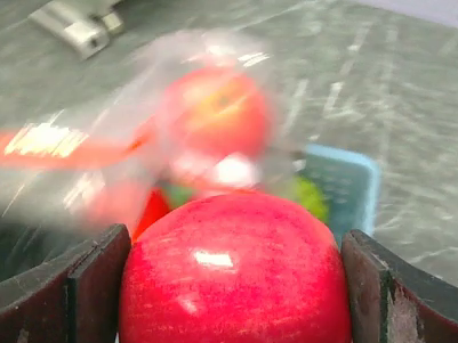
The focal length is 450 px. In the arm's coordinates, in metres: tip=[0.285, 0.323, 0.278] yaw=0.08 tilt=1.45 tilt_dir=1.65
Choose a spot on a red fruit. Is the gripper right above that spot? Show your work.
Red fruit: pixel (235, 320)
Going straight down, the gripper lands at: (246, 234)
Error right in the picture ≈ -0.001 m
Error up in the picture ≈ -0.034 m
Picture right, in the arm's axes = (cos(yaw), sin(yaw)) = (cos(0.08), sin(0.08)) = (0.997, 0.080)
Picture up, in the arm's axes = (-sin(yaw), cos(yaw)) = (-0.080, 0.997)
Move = error right * picture right + error up * picture up = -0.001 * (0.997, 0.080) + (-0.034) * (-0.080, 0.997) = (0.002, -0.034) m
Goal = tip + move = (0.285, 0.323) + (0.002, -0.034) = (0.287, 0.289) m
Distance to move = sqrt(0.002^2 + (-0.034)^2) = 0.034 m
Lined up (within 0.02 m)? 0.034 >= 0.02, so no
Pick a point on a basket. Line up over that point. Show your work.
Basket: pixel (346, 176)
Going straight down, the gripper lands at: (246, 234)
Error right in the picture ≈ 0.073 m
Error up in the picture ≈ 0.152 m
Picture right, in the arm's axes = (cos(yaw), sin(yaw)) = (cos(0.08), sin(0.08)) = (0.997, 0.080)
Picture up, in the arm's axes = (-sin(yaw), cos(yaw)) = (-0.080, 0.997)
Move = error right * picture right + error up * picture up = 0.073 * (0.997, 0.080) + 0.152 * (-0.080, 0.997) = (0.061, 0.157) m
Goal = tip + move = (0.285, 0.323) + (0.061, 0.157) = (0.346, 0.480) m
Distance to move = sqrt(0.061^2 + 0.157^2) = 0.168 m
Lined up before the move (within 0.02 m)? 0.168 >= 0.02, so no
